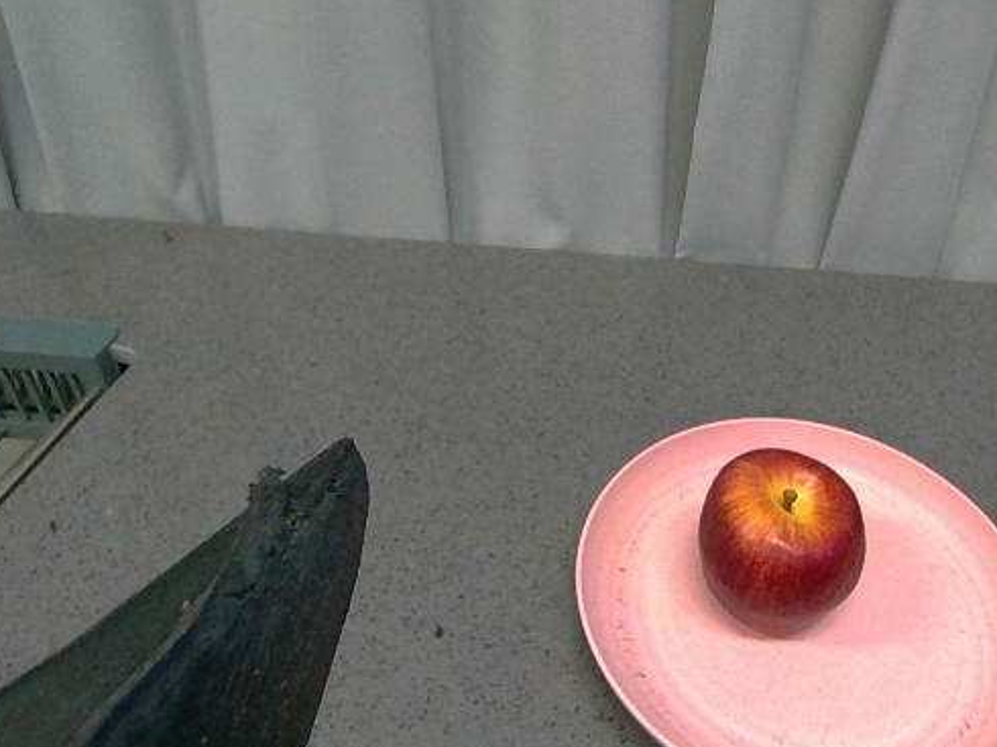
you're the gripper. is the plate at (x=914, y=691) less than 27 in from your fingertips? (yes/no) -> Yes
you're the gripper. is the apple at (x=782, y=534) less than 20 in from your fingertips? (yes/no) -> Yes
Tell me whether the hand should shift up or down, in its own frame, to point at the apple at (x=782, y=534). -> Down
